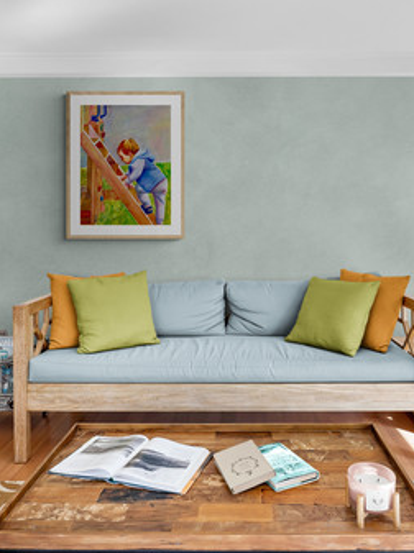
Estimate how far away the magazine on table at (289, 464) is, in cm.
163.1
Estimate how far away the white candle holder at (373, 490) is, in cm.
141.0
